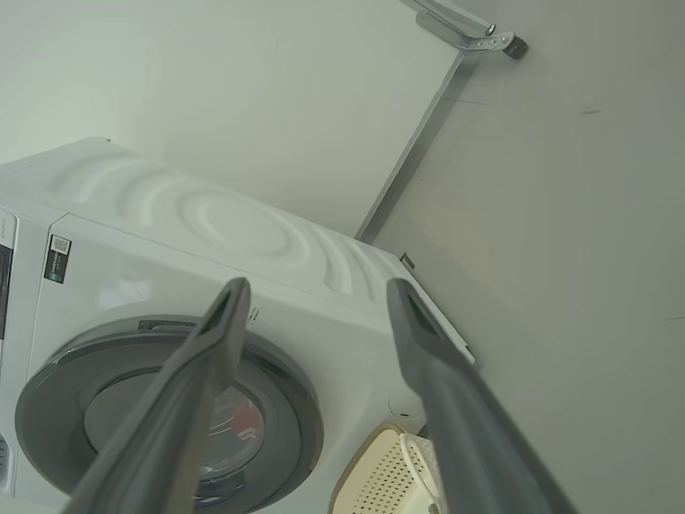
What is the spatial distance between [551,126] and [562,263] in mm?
298

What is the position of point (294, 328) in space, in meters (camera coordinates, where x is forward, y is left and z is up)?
(0.513, 0.072, -0.105)

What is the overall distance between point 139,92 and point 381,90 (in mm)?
610

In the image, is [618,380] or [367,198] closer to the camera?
[618,380]

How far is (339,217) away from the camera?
43.48 inches

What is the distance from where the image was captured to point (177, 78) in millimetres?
843

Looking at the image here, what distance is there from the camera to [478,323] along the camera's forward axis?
69.7 centimetres

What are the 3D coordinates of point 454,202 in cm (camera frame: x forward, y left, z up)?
(91.8, -27.0, 13.3)

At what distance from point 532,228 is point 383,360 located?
0.365 m

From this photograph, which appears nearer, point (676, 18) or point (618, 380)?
point (618, 380)

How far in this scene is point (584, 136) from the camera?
66.0 centimetres

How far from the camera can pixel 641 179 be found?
1.790 feet

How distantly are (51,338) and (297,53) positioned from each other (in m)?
0.811

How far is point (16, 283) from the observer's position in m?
0.396

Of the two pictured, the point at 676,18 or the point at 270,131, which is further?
the point at 270,131

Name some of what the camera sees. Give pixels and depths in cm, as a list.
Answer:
- machine [134, 271]: 42.5 cm

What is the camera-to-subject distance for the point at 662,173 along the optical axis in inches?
20.56

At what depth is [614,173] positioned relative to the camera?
1.913 ft
